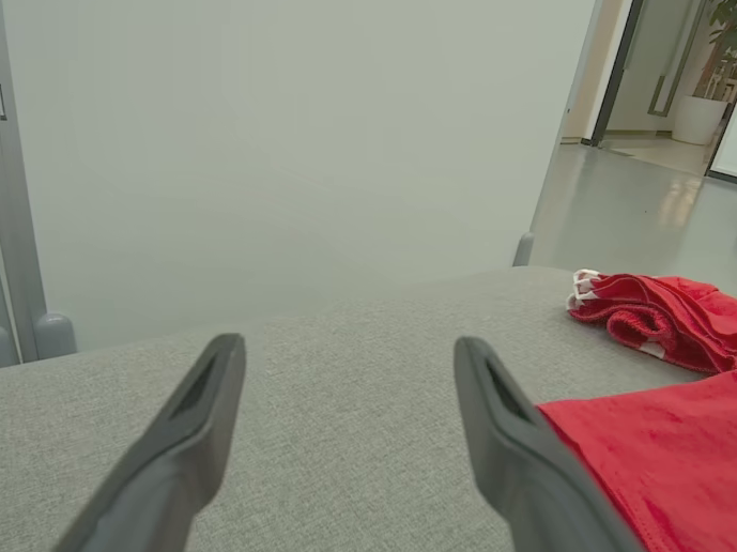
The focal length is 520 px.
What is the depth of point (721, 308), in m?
0.411
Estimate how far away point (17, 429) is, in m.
0.283
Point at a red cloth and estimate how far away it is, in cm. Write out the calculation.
Position in the image: (668, 316)
Edges: (678, 364), (702, 284)
Size in the image = √((702 - 678)² + (364 - 284)²) = 84 px
True size ≈ 6.7 cm
Depth = focal length × true size / size in the image = 520 × 6.7 / 84 = 41.5 cm
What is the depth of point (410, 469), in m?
0.281
